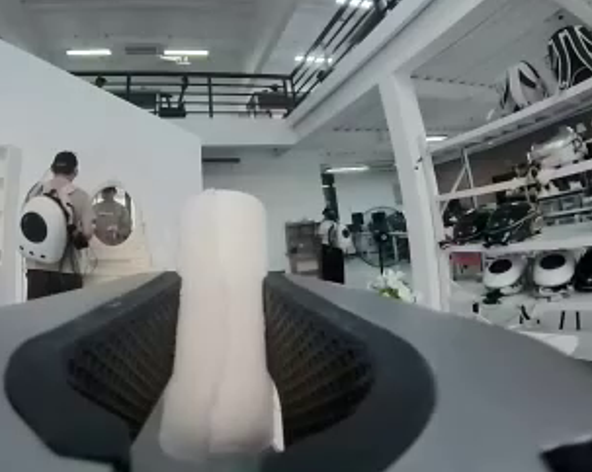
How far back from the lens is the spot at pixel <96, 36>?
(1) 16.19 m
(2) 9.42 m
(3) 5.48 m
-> 3
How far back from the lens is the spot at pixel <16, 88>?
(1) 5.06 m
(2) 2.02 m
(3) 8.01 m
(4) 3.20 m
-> 2
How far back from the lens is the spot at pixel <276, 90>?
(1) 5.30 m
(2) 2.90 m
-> 1
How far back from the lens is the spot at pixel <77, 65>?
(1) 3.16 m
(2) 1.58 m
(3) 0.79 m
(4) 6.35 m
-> 4
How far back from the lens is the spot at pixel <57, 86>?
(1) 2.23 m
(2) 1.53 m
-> 1
